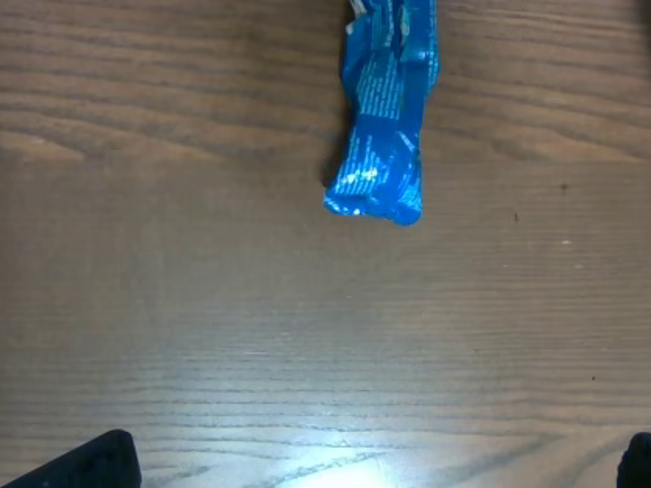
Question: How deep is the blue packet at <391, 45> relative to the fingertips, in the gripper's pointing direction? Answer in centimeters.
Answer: The blue packet at <391, 45> is 23.9cm ahead.

